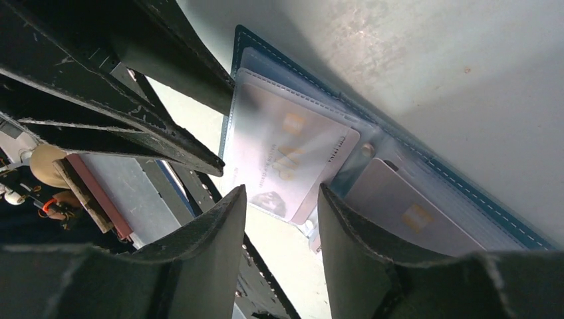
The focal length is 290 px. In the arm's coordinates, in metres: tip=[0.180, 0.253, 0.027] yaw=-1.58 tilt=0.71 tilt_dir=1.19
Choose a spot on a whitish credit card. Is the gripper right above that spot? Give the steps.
Whitish credit card: pixel (282, 137)
Going straight down, the gripper lands at: (290, 184)
Offset right in the picture ≈ -0.002 m
Offset up in the picture ≈ 0.030 m
Picture right, in the arm's axes = (cos(yaw), sin(yaw)) = (cos(-1.58), sin(-1.58)) = (-0.009, -1.000)
Picture up, in the arm's axes = (-sin(yaw), cos(yaw)) = (1.000, -0.009)
Move = offset right · picture right + offset up · picture up = -0.002 · (-0.009, -1.000) + 0.030 · (1.000, -0.009) = (0.030, 0.002) m
Target = tip + move = (0.180, 0.253) + (0.030, 0.002) = (0.210, 0.255) m
Distance to move = √(0.030² + 0.002²) = 0.030 m
Lined up (within 0.02 m)? 0.030 ≥ 0.02, so no
